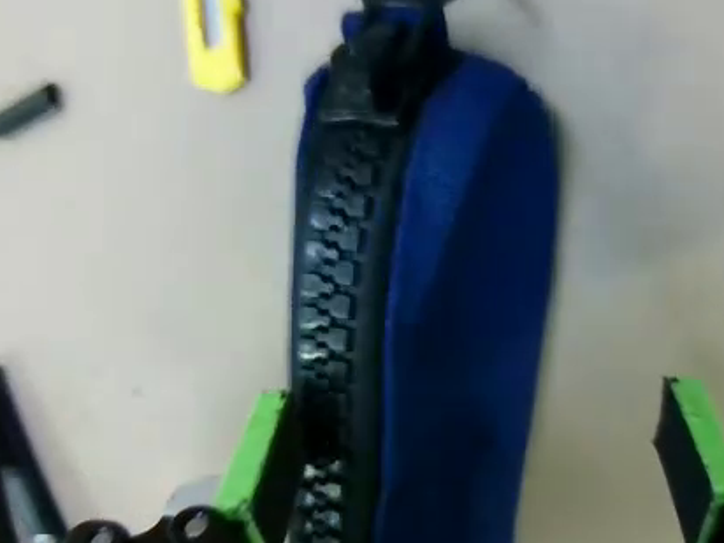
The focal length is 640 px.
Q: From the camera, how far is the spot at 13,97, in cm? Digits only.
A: 29.0
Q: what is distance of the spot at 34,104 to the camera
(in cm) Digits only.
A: 27.5
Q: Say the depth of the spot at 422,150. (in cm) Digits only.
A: 14.8
